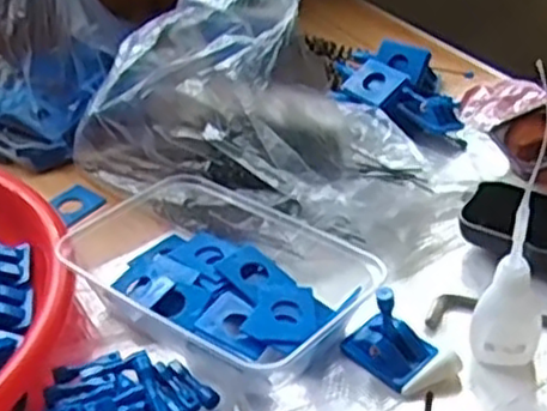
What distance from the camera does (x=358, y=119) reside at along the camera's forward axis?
0.580 metres

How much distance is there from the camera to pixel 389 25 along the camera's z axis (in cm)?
79.4

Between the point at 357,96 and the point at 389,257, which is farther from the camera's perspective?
the point at 357,96

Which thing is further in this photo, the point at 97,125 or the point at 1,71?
the point at 1,71

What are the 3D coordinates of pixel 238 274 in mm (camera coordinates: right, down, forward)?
(-21, 41, 487)

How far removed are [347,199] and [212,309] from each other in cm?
11.0

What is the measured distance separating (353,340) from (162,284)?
116 millimetres

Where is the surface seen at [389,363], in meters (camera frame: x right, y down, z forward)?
(0.061, 0.083, 0.433)

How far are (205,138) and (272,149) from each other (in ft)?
0.181

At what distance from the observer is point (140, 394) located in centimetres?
42.0

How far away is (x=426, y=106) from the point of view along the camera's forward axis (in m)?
0.608

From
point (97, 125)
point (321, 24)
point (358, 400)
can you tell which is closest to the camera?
point (358, 400)

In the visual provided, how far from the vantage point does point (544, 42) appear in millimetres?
1252

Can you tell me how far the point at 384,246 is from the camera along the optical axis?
1.680 ft

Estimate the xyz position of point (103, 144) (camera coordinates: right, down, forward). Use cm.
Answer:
(-11.9, -4.3, 57.3)

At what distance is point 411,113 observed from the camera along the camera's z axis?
615 millimetres

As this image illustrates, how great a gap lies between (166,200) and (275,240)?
0.084 metres

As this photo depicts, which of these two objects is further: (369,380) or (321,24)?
(321,24)

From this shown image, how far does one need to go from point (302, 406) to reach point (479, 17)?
0.973 meters

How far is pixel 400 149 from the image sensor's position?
55.8 cm

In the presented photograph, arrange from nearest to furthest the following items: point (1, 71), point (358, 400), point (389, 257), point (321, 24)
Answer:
point (358, 400) < point (389, 257) < point (1, 71) < point (321, 24)

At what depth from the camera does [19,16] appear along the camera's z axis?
0.600 meters

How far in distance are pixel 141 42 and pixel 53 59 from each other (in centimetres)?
8.0
